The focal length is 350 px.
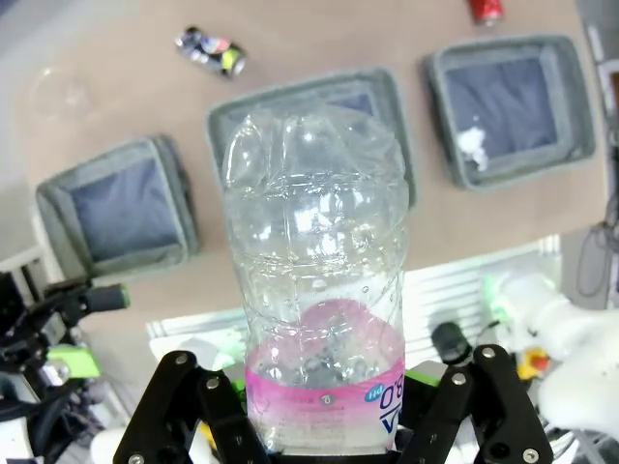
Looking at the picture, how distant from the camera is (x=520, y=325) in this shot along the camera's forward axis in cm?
66.9

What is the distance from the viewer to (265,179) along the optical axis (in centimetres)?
9.8

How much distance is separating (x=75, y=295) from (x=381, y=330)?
0.929 feet

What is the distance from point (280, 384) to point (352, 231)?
4.8 centimetres

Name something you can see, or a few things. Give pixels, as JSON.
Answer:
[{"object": "clear plastic bottle", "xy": [314, 290]}]

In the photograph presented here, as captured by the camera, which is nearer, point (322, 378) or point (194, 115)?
point (322, 378)

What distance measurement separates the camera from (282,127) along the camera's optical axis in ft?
0.323

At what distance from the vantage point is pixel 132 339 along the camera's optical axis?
5.764ft

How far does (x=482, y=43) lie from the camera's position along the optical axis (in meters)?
0.432

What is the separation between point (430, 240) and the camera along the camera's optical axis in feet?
1.959

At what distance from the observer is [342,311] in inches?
3.78

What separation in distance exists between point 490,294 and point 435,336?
16.7cm

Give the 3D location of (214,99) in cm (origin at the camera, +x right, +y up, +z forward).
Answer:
(-15.9, 23.5, 54.9)

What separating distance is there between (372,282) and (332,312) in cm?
1.4

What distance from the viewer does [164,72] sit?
1.761 ft

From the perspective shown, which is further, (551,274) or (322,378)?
(551,274)

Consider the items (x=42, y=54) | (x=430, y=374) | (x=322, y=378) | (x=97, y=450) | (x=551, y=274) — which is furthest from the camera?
(x=551, y=274)

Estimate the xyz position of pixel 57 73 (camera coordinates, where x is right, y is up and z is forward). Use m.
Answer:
(-0.516, 0.340, 0.537)
